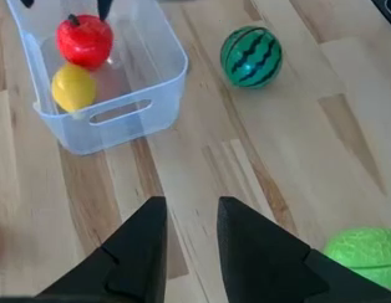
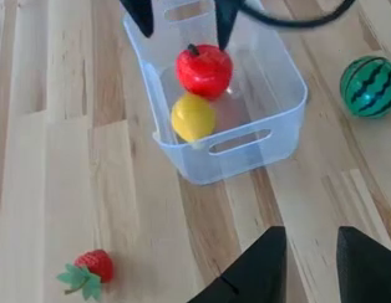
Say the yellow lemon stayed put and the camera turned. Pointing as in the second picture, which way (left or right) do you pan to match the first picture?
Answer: right
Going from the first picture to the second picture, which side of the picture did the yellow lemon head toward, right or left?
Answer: right
